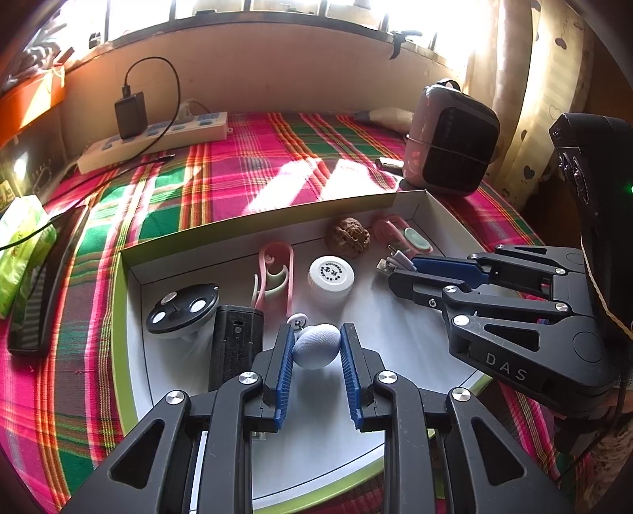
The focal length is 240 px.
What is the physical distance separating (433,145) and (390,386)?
0.244 meters

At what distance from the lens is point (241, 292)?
0.478 ft

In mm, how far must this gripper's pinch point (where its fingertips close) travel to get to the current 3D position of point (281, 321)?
21

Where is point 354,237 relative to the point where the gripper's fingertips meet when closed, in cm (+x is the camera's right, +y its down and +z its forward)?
(2.5, -5.5, 2.5)

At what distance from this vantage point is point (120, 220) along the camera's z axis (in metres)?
0.170

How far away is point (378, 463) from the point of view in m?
0.072

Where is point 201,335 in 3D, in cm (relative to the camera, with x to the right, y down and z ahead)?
(-6.5, 3.8, 12.3)

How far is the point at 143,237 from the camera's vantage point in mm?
161

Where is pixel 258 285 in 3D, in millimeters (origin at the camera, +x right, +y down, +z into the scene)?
(-33, 10, 139)

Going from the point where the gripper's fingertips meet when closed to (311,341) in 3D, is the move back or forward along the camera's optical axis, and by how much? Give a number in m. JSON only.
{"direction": "back", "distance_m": 0.025}

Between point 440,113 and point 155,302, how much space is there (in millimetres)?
298

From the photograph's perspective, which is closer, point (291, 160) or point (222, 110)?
point (291, 160)

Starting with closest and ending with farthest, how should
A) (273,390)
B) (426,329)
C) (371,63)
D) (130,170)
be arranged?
(273,390) < (426,329) < (130,170) < (371,63)

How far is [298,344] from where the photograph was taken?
0.107 meters

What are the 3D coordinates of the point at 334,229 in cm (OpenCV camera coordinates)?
(1.2, -2.6, 16.1)

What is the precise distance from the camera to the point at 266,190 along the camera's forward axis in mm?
217

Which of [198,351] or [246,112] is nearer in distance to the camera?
[198,351]

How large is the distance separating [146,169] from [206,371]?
0.852ft

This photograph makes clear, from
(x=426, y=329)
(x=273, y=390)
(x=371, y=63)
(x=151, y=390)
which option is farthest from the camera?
(x=371, y=63)

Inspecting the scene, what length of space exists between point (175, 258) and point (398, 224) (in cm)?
16.1

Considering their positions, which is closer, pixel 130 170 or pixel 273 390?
pixel 273 390

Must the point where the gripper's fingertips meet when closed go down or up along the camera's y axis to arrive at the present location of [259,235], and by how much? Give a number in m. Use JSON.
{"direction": "up", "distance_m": 0.056}

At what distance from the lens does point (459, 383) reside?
0.406ft

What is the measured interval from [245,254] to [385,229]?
104mm

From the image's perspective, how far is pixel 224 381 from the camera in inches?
3.56

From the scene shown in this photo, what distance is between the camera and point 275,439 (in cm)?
9.6

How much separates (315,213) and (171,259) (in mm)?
100
